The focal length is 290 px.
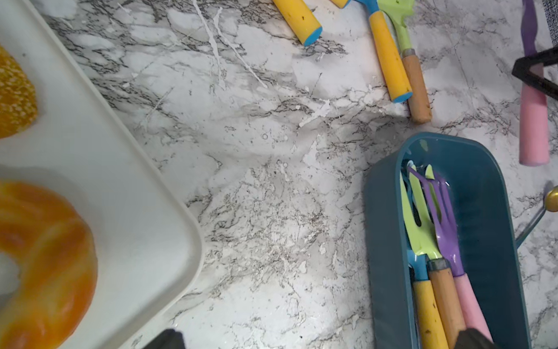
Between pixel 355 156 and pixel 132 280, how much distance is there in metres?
0.22

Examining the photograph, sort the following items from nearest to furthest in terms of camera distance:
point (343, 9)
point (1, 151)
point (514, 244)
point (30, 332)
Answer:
point (30, 332) < point (1, 151) < point (514, 244) < point (343, 9)

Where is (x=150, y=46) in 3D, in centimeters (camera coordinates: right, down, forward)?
(-10.0, -9.5, 24.3)

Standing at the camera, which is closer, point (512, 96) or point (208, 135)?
point (208, 135)

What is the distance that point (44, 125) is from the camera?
0.21 m

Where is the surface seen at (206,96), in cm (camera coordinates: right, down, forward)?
(-5.9, -6.1, 25.2)

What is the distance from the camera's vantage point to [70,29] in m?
0.23

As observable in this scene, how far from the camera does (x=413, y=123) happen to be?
34.1 cm

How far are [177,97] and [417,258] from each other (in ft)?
0.84

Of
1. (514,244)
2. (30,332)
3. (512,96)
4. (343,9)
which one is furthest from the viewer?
(512,96)

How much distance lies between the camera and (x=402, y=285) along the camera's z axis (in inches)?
8.51

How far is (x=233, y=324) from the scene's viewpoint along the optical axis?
0.738 feet

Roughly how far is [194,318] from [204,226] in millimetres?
63

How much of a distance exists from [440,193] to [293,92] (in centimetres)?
19.2

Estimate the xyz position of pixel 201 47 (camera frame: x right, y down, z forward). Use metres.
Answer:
(-0.065, -0.103, 0.258)

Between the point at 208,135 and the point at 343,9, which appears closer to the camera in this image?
the point at 208,135

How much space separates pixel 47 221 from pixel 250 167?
0.439 feet

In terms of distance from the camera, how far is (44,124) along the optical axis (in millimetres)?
206

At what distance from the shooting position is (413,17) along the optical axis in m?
0.38

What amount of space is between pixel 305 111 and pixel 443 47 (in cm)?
26.4

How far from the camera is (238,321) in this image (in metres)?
0.23

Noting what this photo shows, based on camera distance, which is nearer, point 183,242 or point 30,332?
point 30,332

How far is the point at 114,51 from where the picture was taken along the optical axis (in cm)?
23.3
